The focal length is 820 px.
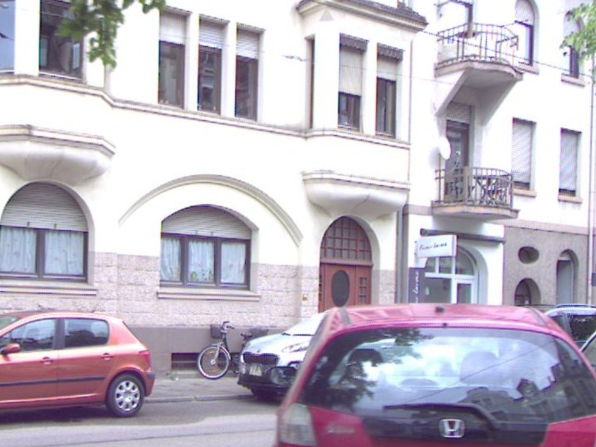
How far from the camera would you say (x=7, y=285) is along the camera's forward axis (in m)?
14.6

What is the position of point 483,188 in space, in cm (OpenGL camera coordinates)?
(485, 82, -2389)

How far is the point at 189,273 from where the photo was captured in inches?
707

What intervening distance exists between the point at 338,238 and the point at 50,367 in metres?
10.8

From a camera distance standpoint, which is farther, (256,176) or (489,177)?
(489,177)

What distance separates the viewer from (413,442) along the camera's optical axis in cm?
367

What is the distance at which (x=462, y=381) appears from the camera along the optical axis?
496cm

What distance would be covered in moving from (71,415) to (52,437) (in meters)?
2.28

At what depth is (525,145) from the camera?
25.8 m

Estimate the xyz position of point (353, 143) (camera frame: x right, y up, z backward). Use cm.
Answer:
(118, 176, -1992)

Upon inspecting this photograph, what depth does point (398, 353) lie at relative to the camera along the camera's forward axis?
3.83 m

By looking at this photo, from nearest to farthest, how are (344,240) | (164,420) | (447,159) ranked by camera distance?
1. (164,420)
2. (344,240)
3. (447,159)

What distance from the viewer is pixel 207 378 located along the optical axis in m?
16.0

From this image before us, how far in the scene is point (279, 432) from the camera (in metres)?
3.87

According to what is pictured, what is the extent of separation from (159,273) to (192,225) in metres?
1.33

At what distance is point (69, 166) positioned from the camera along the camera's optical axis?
15.4 metres

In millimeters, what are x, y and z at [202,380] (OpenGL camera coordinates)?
(-1817, -2875, -15547)

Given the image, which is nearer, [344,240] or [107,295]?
[107,295]

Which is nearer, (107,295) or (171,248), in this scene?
(107,295)

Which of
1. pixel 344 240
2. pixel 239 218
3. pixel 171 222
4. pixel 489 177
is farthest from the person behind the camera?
pixel 489 177

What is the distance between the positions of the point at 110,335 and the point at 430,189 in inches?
497

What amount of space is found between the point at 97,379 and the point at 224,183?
7625 mm

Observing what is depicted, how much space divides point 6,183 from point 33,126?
115 centimetres
